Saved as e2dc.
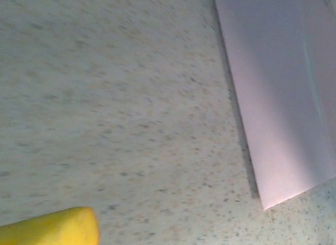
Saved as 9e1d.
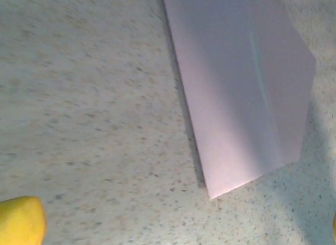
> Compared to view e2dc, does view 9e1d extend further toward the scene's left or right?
right
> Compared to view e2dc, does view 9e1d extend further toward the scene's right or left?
right
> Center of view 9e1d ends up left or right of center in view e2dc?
right
